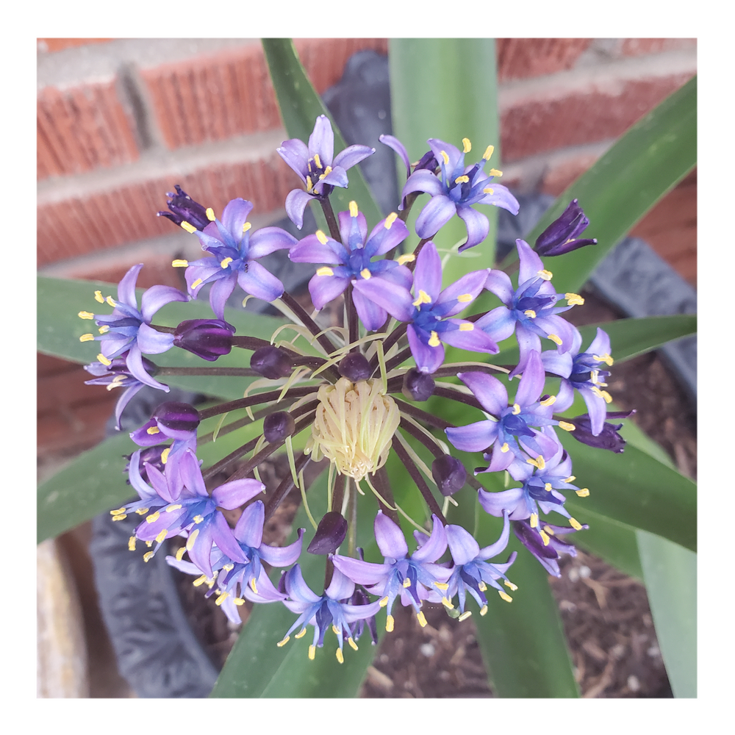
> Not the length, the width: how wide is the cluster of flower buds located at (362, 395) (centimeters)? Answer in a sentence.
The cluster of flower buds located at (362, 395) measures 15.6 centimeters across.
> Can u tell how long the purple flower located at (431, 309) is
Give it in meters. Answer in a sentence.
A ruler laid along the purple flower located at (431, 309) would read about 0.037 meters.
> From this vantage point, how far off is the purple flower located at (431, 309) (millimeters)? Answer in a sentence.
The purple flower located at (431, 309) appears at a camera distance of 200 millimeters.
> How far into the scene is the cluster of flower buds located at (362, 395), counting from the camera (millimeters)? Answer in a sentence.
Seen from the camera, the cluster of flower buds located at (362, 395) lies at a depth of 228 millimeters.
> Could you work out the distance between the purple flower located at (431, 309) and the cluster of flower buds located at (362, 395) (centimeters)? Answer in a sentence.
From the purple flower located at (431, 309) to the cluster of flower buds located at (362, 395) it is 4.0 centimeters.
